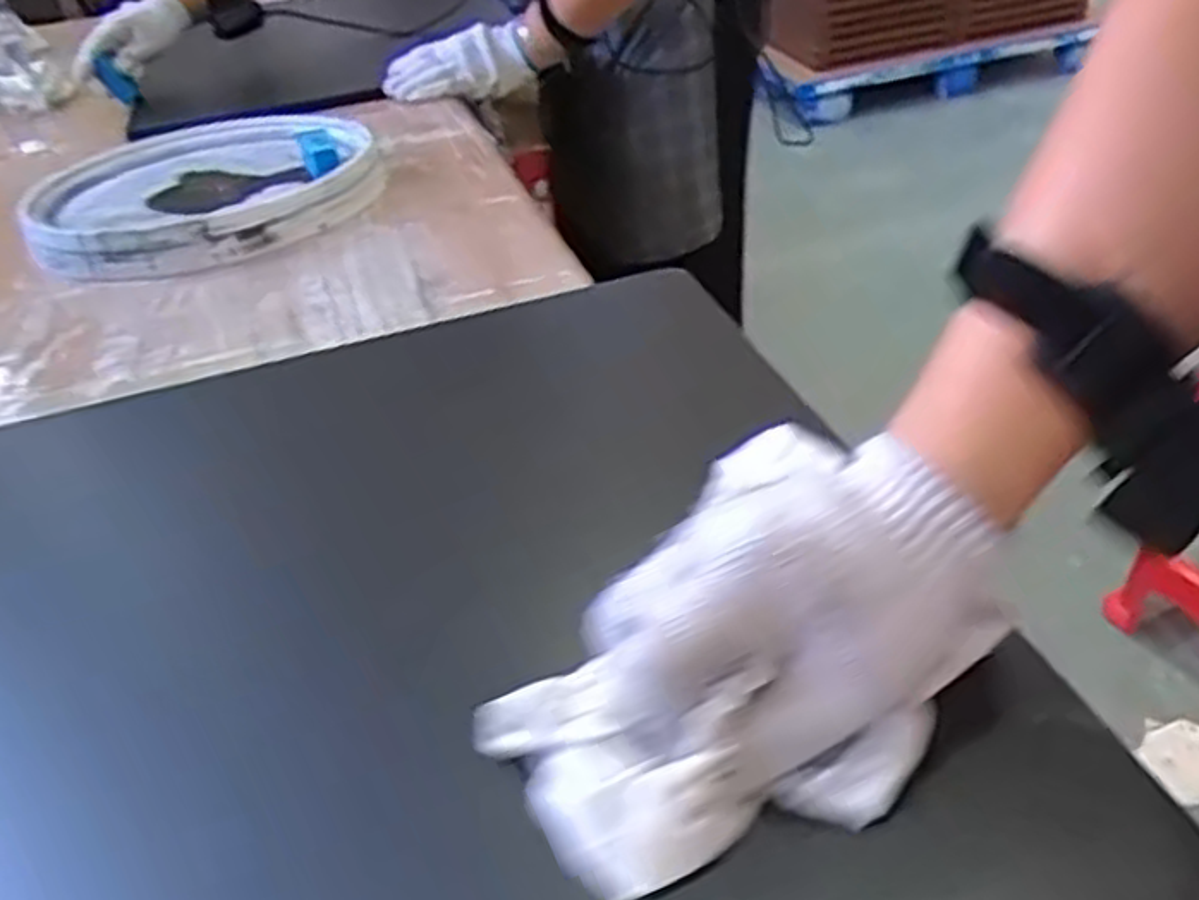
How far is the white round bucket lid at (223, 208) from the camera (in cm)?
94.3
